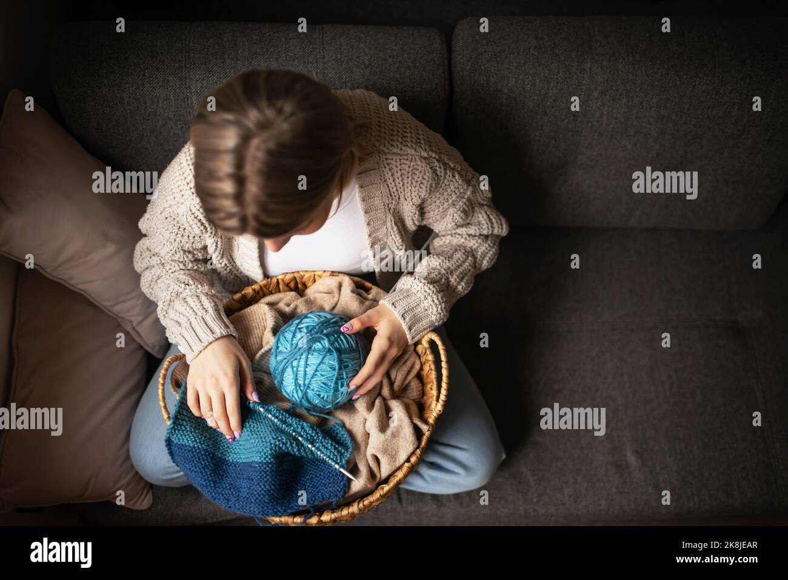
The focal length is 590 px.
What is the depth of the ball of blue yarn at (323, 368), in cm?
90.9
